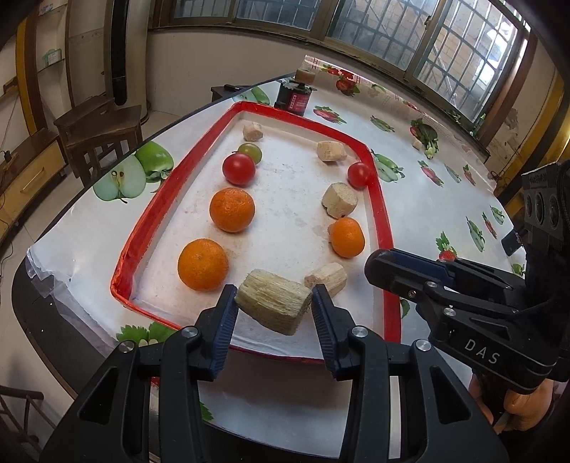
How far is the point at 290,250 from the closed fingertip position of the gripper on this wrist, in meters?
0.06

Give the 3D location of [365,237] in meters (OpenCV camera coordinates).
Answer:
(0.098, 0.003, 0.223)

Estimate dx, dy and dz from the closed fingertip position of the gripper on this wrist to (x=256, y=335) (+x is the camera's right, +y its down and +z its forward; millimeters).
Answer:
(-12, 36, 11)

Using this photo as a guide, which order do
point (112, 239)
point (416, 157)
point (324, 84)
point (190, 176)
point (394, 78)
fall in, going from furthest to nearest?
1. point (394, 78)
2. point (324, 84)
3. point (416, 157)
4. point (190, 176)
5. point (112, 239)

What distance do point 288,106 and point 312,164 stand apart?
15.5cm

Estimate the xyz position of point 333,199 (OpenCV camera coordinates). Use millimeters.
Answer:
(58, -34, 208)

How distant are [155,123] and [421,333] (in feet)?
6.98

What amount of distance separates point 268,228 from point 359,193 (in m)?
0.14

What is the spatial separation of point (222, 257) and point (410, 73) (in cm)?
156.4

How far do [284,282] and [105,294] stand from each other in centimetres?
13.2

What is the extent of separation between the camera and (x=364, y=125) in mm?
440

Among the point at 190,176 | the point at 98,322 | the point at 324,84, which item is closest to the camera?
the point at 98,322

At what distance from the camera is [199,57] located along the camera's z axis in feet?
3.88

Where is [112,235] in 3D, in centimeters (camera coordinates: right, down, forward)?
(-13.6, 0.1, 14.9)

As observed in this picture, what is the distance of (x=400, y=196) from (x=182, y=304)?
12.68 inches

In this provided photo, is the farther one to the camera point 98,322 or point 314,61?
point 314,61

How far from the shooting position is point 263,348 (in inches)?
5.39

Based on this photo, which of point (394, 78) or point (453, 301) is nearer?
point (453, 301)

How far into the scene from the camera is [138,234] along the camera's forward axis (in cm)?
13.3

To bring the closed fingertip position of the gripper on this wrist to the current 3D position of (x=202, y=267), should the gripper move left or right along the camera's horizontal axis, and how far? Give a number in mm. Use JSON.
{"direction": "left", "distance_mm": 44}

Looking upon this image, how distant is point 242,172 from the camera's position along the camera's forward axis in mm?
202

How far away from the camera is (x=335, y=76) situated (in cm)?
51.5

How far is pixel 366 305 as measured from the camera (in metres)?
0.17

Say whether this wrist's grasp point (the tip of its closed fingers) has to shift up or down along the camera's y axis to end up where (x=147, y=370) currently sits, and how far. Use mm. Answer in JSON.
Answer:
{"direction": "down", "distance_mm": 16}

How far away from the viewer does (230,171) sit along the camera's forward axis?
20.0 centimetres

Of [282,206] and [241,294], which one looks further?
[282,206]

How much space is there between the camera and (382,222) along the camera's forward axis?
21.2 cm
